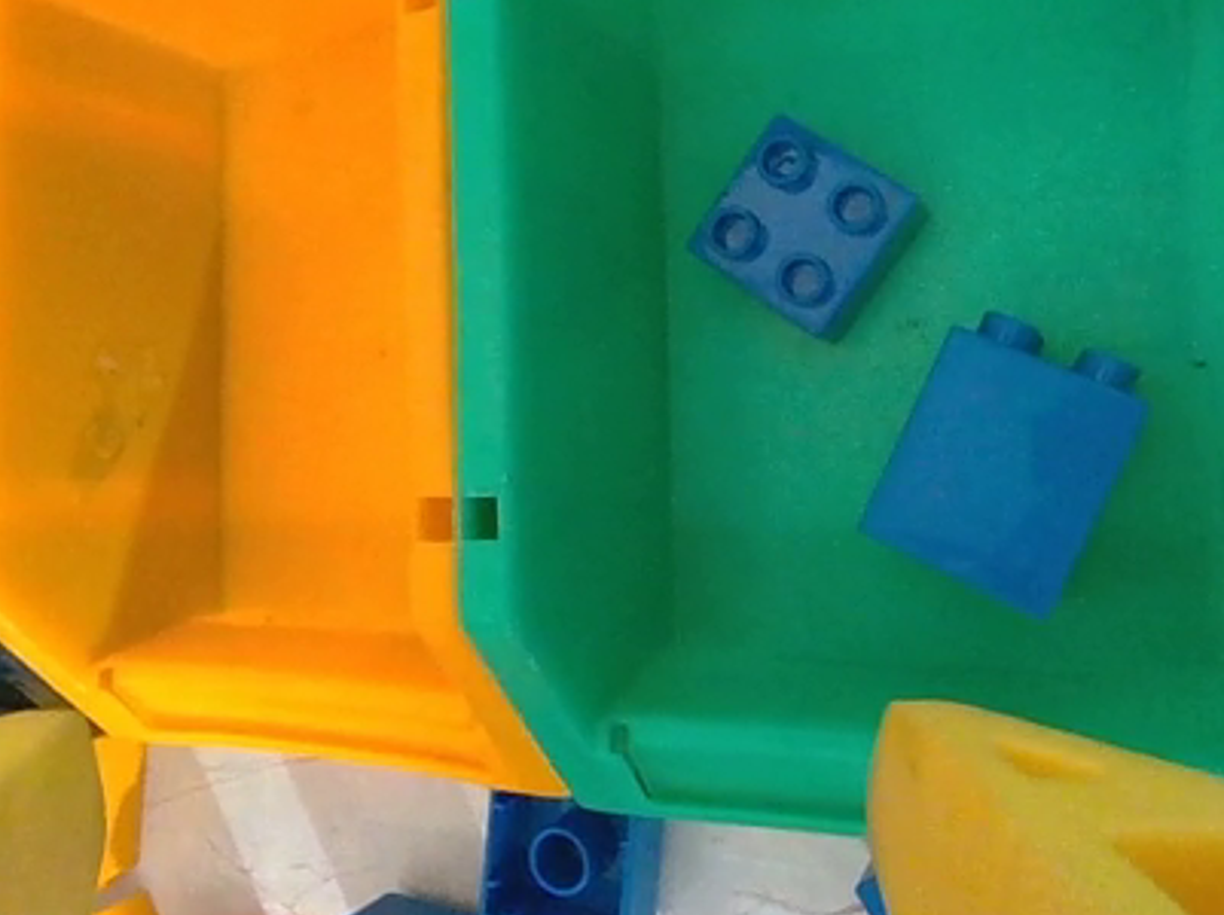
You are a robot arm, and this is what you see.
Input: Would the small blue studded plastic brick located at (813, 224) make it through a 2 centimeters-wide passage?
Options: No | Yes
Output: No
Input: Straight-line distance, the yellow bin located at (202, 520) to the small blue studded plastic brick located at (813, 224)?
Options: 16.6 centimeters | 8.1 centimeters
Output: 16.6 centimeters
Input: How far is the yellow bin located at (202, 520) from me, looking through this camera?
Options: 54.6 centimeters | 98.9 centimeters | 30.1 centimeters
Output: 30.1 centimeters
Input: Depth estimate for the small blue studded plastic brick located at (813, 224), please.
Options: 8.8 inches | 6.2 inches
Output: 8.8 inches
